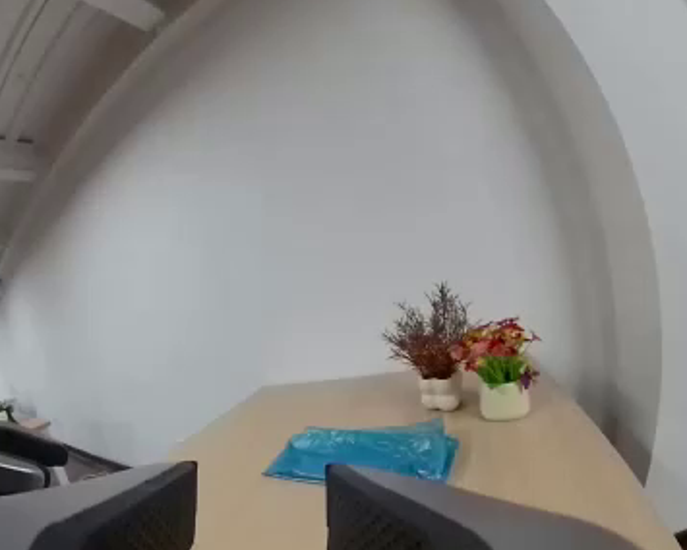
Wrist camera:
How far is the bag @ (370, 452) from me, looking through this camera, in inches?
The camera sees the bag @ (370, 452) at a depth of 20 inches.

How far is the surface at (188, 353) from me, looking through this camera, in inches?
The camera sees the surface at (188, 353) at a depth of 51 inches.

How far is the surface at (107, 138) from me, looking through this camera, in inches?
The camera sees the surface at (107, 138) at a depth of 57 inches.

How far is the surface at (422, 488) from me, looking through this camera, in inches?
The camera sees the surface at (422, 488) at a depth of 3 inches.

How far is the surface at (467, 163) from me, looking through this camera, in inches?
The camera sees the surface at (467, 163) at a depth of 38 inches.

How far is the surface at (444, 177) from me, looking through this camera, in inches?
The camera sees the surface at (444, 177) at a depth of 38 inches.

